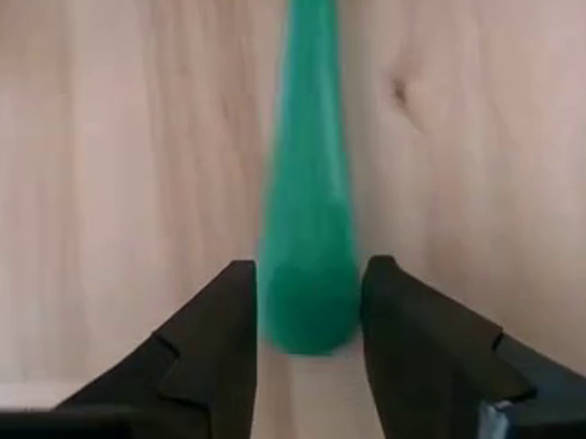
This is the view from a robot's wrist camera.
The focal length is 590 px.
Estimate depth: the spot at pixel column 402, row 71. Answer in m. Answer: 0.125
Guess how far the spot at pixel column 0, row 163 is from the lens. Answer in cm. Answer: 14.6
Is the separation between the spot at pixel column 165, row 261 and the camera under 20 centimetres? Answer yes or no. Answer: yes
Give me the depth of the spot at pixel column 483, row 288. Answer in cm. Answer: 11.8
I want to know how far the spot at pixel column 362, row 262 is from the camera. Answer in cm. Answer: 12.2
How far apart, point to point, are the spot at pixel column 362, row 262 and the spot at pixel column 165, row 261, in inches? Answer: 1.8
